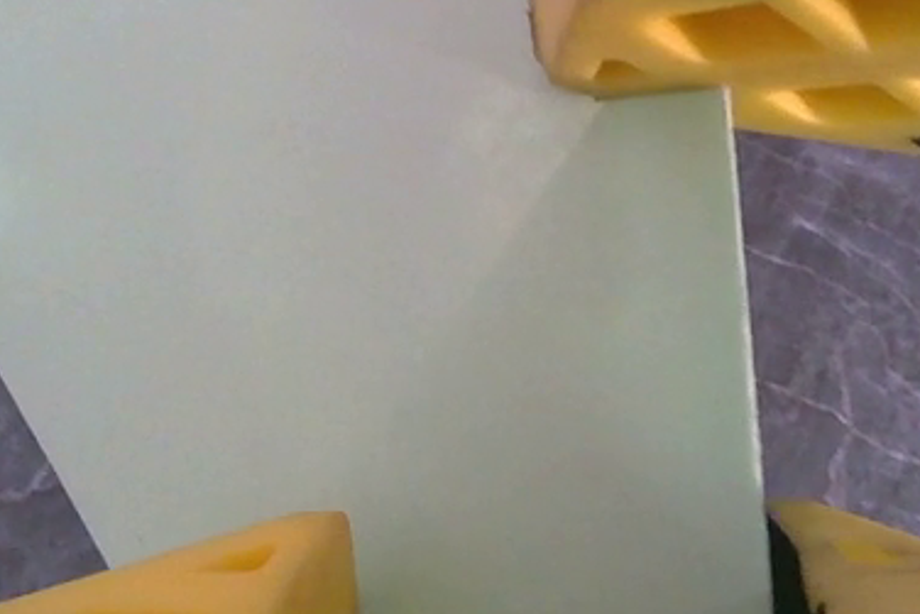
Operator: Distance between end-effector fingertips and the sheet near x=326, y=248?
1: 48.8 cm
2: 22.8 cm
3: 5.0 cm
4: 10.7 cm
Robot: 3: 5.0 cm
